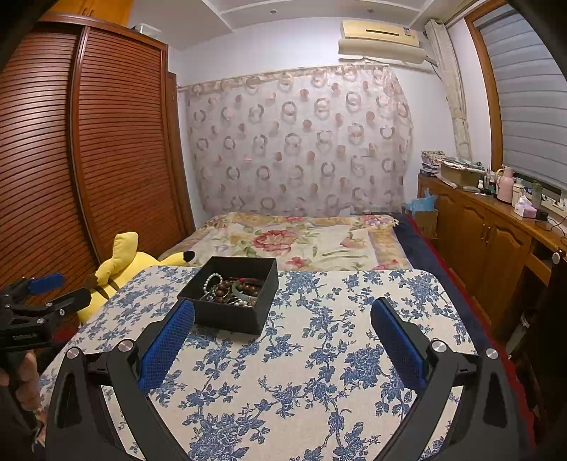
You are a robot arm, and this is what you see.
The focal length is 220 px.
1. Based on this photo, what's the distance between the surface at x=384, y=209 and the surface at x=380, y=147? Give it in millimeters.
Roughly 631 mm.
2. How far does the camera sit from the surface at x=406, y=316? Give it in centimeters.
Roughly 28.0 cm.
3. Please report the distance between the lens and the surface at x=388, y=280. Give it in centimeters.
Roughly 36.4 cm.
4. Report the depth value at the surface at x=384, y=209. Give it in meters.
Roughly 2.051 m.
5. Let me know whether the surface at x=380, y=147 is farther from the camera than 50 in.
Yes.
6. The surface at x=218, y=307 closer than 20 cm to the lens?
No.
